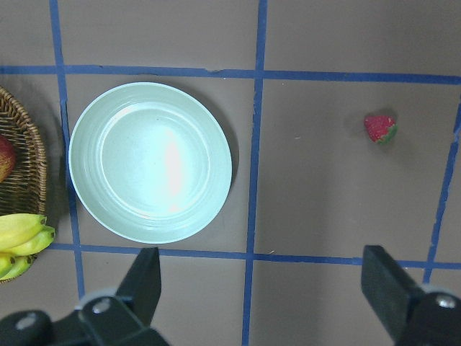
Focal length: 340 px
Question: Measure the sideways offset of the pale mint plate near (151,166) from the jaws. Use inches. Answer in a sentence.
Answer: It comes to 4.8 in left.

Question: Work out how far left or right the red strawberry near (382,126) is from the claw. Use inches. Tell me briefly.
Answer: Just about 5.7 in right.

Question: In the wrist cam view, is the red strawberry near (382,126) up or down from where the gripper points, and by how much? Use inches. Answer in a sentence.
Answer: I'd say 1.7 in up.

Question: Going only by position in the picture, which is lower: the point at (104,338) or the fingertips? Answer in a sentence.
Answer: The point at (104,338) is lower in the picture.

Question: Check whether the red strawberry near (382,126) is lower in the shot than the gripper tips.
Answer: No.

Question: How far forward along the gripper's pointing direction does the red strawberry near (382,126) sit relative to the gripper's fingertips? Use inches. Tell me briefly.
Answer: The red strawberry near (382,126): 9.1 in.

